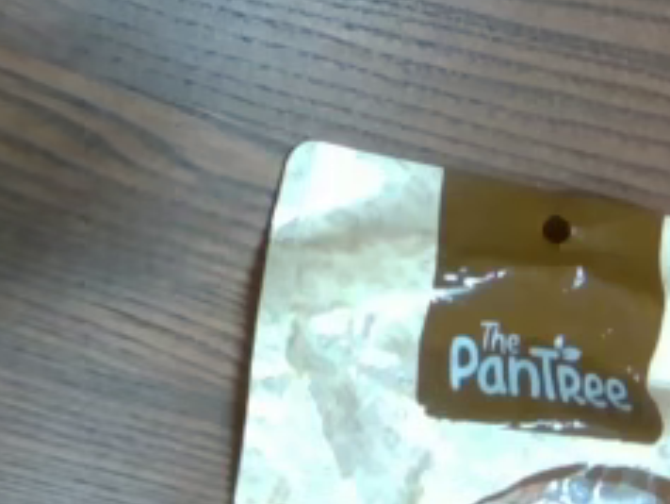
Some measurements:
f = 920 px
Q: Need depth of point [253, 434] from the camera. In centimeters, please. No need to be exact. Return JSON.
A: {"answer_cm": 26}
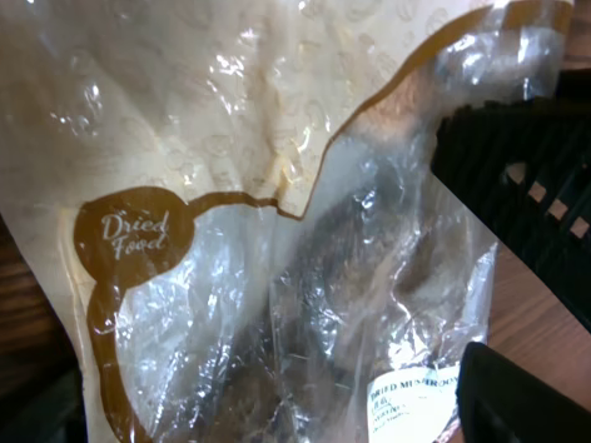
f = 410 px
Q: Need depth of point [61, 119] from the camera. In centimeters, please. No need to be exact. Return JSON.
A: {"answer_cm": 7}
